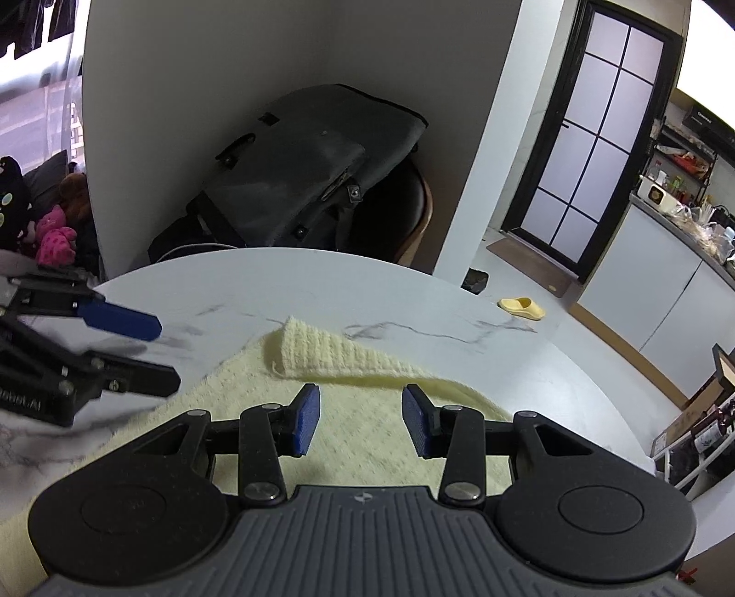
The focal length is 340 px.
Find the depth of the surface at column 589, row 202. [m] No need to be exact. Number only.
1.82

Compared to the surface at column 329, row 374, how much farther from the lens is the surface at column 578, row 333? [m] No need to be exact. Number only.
1.39

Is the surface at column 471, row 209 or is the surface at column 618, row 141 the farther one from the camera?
surface at column 618, row 141

